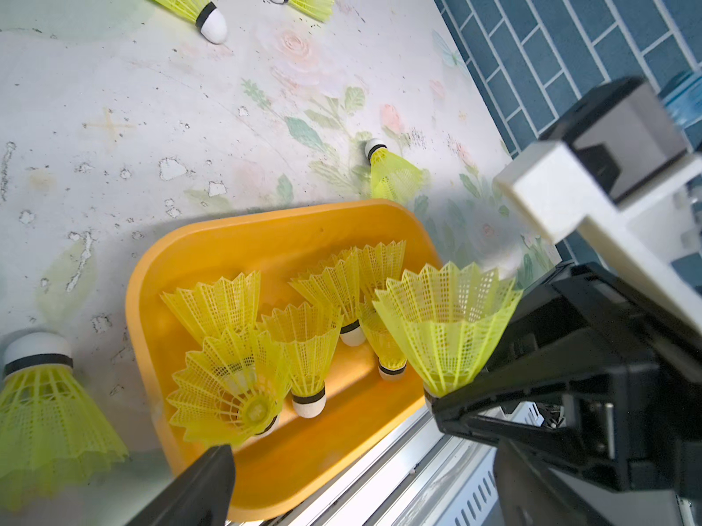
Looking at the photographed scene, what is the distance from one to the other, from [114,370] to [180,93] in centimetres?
22.5

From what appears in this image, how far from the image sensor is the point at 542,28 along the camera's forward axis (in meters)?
0.554

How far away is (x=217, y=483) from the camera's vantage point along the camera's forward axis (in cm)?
8.1

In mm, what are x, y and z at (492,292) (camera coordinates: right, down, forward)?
(68, 14, 138)

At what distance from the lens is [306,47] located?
0.390 metres

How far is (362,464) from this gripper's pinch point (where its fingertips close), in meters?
0.192

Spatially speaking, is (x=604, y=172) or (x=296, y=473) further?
(x=296, y=473)

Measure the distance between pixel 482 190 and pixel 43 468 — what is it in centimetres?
55.6

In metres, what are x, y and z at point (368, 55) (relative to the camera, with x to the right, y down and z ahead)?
(0.027, -0.287, 0.456)

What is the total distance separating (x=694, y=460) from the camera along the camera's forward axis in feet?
0.301

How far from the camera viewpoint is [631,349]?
10.6cm

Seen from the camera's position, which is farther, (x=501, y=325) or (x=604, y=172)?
(x=501, y=325)

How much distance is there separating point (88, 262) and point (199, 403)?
121 mm

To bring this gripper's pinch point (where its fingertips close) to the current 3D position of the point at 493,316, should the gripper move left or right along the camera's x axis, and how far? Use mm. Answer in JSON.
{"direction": "right", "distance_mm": 59}

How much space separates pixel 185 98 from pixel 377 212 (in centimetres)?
19.8

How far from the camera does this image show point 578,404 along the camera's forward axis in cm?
11.7

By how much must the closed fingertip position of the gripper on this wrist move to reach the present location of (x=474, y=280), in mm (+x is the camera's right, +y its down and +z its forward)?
(58, -47, 54)

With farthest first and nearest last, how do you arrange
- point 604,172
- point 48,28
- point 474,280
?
point 48,28
point 474,280
point 604,172

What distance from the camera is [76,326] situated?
0.191m

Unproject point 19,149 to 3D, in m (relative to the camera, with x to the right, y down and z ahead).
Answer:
(-0.219, -0.070, 0.210)

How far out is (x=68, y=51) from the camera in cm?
24.7

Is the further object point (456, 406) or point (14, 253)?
point (14, 253)

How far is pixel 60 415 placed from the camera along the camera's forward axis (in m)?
0.144

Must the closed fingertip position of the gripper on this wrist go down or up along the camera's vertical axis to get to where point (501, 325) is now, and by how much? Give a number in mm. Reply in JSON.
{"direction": "up", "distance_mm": 29}

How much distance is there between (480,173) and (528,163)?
0.456 meters

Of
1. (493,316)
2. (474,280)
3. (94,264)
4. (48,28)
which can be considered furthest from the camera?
(48,28)

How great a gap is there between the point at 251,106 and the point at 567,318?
325mm
